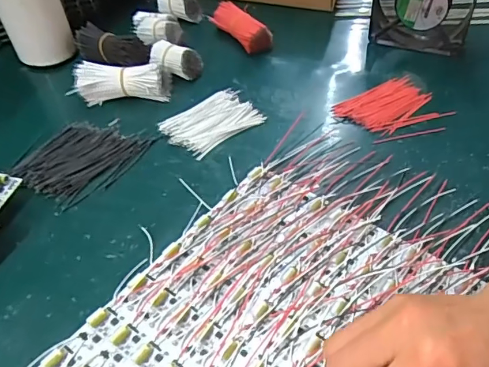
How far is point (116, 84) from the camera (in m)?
0.454
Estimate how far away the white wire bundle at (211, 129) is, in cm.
45.6
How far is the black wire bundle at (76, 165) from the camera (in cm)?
41.5
